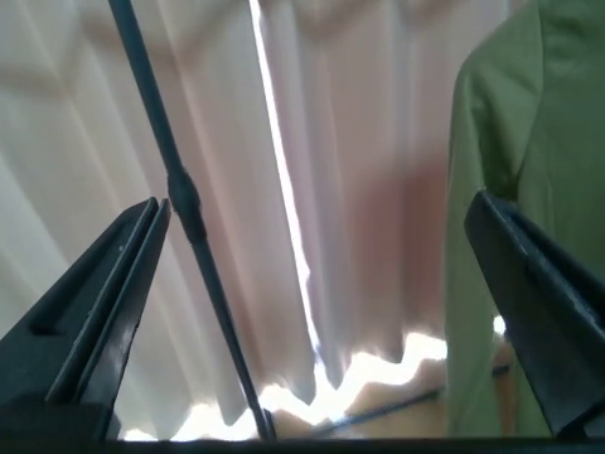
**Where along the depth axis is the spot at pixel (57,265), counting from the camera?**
Close to 67.2 centimeters.

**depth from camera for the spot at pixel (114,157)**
Somewhere near 62.3 centimeters.

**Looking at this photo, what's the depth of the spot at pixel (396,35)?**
I'd say 65.2 centimeters.

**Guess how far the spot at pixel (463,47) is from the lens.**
Around 70.6 centimeters.

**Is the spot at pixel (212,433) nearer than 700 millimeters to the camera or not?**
no

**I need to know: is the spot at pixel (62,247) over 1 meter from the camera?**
no

